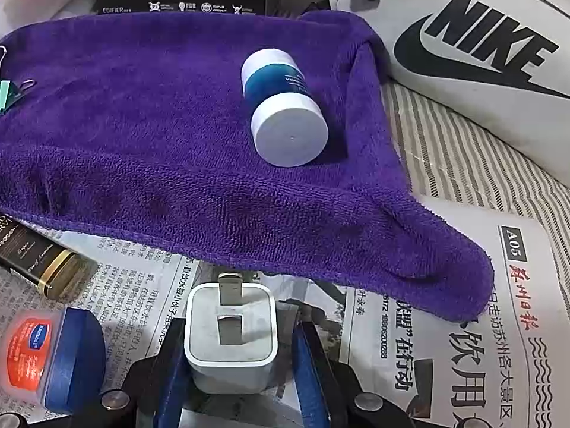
Is the breadth of the white charger plug smaller than 2 inches?
(a) No (b) Yes
(b)
Measure the straight-line distance from the Vaseline jar at [51, 361] to the white charger plug at [232, 352].
(a) 2.2 inches (b) 0.6 inches (c) 1.2 inches (d) 0.3 inches
(a)
